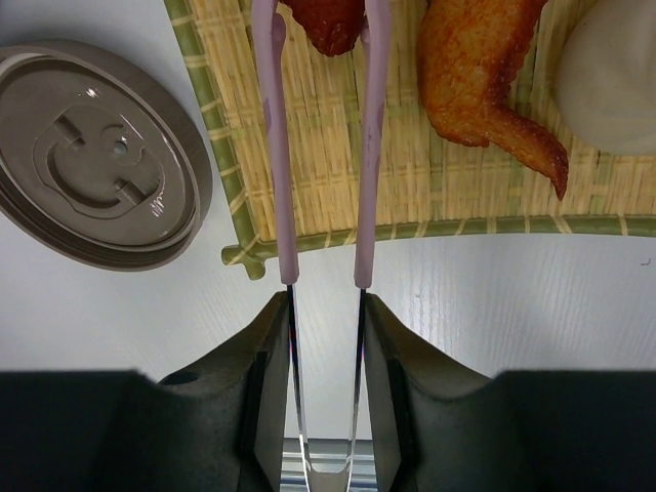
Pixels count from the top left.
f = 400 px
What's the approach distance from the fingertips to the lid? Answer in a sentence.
It's 82 mm.
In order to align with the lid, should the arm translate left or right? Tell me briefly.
Left, no doubt.
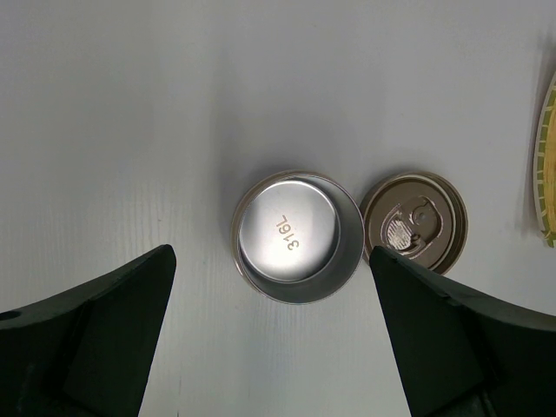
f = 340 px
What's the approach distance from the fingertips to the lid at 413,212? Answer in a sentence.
It's 141 mm.
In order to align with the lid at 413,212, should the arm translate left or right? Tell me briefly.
Right, no doubt.
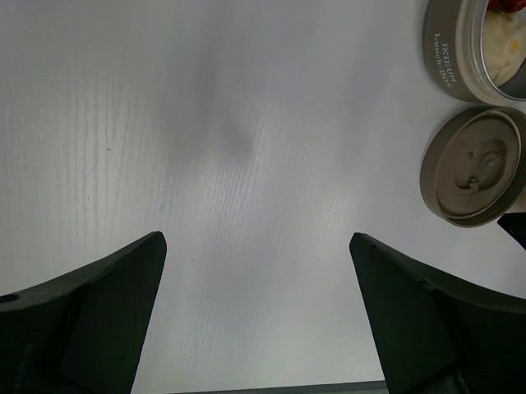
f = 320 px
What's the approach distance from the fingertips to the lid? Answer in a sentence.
It's 144 mm.
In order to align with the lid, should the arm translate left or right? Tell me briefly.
Right, no doubt.
